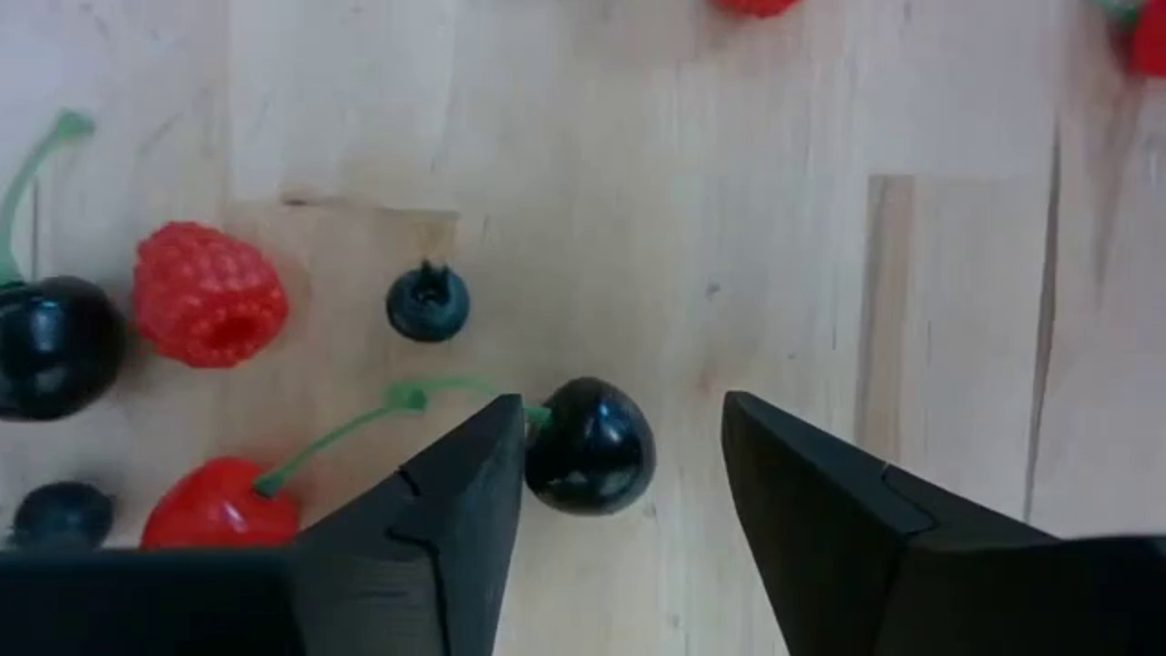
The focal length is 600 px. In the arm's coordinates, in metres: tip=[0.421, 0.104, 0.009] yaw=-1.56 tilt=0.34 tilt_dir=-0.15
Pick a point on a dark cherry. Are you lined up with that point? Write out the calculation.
Dark cherry: at (587, 443)
Spot straight below the gripper: (636, 426)
Gap right in the image ≈ -0.009 m
Gap up in the image ≈ -0.003 m
Image right, in the arm's axes = (cos(yaw), sin(yaw)) = (cos(-1.56), sin(-1.56)) = (0.011, -1.000)
Image up, in the arm's axes = (-sin(yaw), cos(yaw)) = (1.000, 0.011)
Move = gap right × image right + gap up × image up = -0.009 × (0.011, -1.000) + (-0.003) × (1.000, 0.011) = (-0.003, 0.009) m
Target = tip + move = (0.421, 0.104) + (-0.003, 0.009) = (0.418, 0.113) m
Length of the move = √((-0.003)² + 0.009²) = 0.009 m
Lined up (within 0.02 m)? 0.009 < 0.02, so yes
